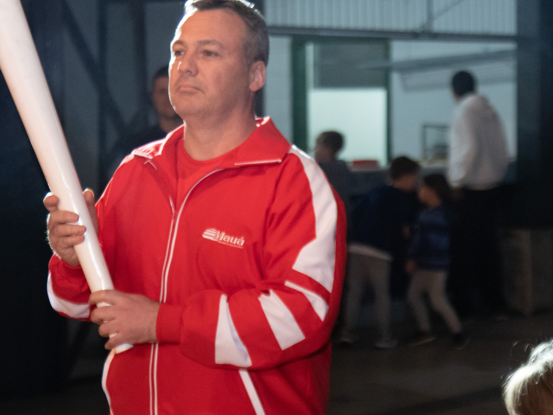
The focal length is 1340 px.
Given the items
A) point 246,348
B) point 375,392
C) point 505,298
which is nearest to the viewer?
point 246,348

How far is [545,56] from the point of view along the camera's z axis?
1111 cm

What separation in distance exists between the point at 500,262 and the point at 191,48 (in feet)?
28.0

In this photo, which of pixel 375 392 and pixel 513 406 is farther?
pixel 375 392

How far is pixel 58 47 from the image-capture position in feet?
23.6

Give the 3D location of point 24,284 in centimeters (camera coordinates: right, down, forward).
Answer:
(-138, 42, 735)

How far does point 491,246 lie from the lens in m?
10.4

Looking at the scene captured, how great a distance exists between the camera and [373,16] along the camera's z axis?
1184 centimetres

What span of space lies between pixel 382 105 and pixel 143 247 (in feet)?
31.5

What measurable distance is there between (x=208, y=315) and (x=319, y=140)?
710 centimetres

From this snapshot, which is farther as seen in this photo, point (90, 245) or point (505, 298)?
point (505, 298)

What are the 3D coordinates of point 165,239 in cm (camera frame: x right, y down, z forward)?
(-20, 6, 245)

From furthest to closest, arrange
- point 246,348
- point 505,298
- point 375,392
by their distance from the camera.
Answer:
1. point 505,298
2. point 375,392
3. point 246,348

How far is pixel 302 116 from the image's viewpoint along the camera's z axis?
36.9 ft

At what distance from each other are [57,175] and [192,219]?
0.26 meters

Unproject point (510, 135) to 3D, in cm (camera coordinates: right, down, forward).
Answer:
(213, -66, 1214)

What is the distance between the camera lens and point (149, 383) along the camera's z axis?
241 cm

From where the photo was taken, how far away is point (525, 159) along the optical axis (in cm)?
1105

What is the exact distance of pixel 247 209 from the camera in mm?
2361

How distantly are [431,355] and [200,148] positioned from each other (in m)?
6.47

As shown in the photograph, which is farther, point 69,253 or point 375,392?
point 375,392

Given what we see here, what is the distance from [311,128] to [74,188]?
8.88 meters

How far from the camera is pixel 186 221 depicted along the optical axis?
2408 millimetres
